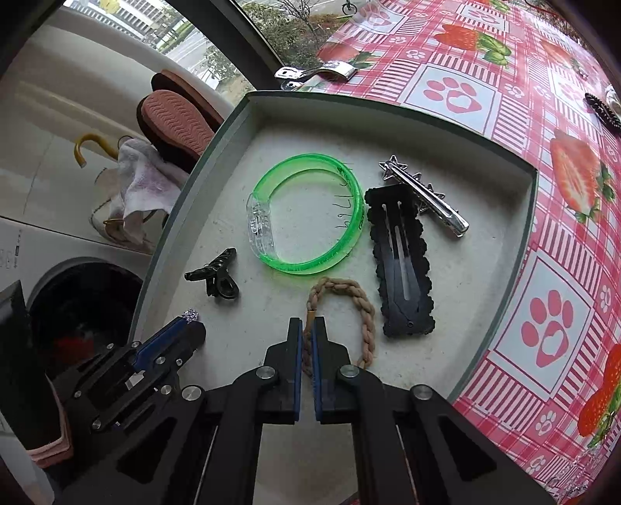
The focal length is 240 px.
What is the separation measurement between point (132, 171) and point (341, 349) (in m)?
0.476

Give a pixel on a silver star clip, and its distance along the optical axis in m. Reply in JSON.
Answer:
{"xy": [423, 198], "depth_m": 0.115}

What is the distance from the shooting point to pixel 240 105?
0.157 metres

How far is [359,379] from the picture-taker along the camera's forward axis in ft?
0.242

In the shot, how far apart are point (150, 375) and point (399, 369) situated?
5.56 inches

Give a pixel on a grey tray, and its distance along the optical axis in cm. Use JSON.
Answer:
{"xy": [240, 112], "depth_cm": 16.0}

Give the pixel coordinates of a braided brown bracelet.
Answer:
(361, 303)

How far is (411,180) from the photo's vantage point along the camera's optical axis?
0.118 m

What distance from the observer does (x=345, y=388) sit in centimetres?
7.3

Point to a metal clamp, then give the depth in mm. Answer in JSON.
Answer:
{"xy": [318, 72], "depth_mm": 174}

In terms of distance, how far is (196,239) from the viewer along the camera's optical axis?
0.621 feet

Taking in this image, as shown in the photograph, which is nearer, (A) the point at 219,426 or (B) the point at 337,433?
(A) the point at 219,426

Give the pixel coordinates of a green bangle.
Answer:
[310,211]

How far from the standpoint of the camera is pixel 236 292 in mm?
155

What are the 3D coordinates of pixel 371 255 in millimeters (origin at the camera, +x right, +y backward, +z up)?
(37, -129, 5)

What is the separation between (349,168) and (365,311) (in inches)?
3.48

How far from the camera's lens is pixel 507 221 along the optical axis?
3.84 inches

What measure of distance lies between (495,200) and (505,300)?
6.4 centimetres

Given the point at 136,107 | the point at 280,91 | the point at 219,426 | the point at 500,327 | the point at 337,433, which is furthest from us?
the point at 136,107

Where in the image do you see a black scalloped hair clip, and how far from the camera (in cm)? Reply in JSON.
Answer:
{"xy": [399, 264], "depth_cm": 11.7}

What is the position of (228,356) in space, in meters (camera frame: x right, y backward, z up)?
(-0.054, -0.156, -0.065)

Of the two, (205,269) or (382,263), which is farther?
(205,269)

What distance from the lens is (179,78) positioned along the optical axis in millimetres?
323
